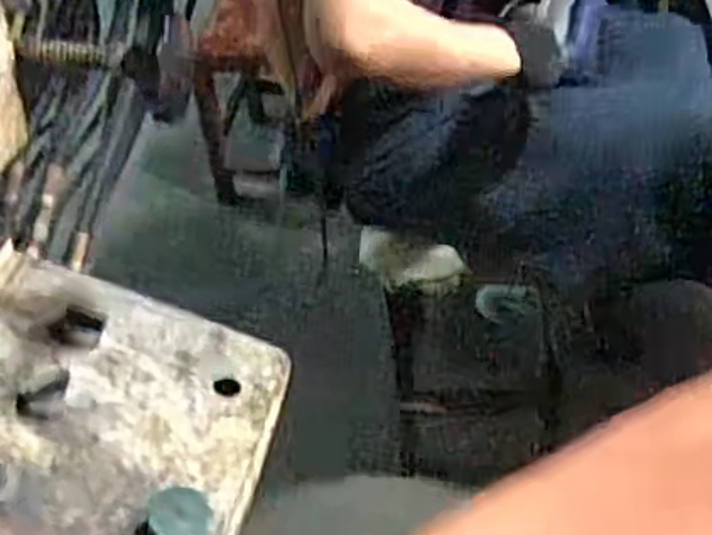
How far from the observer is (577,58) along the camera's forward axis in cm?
122.1

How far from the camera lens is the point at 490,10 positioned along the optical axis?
51.52 inches

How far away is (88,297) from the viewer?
2.512 feet

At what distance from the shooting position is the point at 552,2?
1179 millimetres

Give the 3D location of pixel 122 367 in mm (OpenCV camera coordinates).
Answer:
(-164, 71, 734)

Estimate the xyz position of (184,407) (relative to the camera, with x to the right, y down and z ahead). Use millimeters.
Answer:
(-120, 101, 733)

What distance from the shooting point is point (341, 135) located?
134.8 centimetres

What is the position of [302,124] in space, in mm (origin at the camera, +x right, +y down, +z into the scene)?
(-69, -197, 1341)

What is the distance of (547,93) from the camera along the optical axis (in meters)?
1.243

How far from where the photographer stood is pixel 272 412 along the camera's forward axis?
0.755 meters

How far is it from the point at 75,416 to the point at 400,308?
848 millimetres

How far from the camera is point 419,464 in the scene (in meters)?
1.598

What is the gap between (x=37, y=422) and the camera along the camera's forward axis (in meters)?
0.682
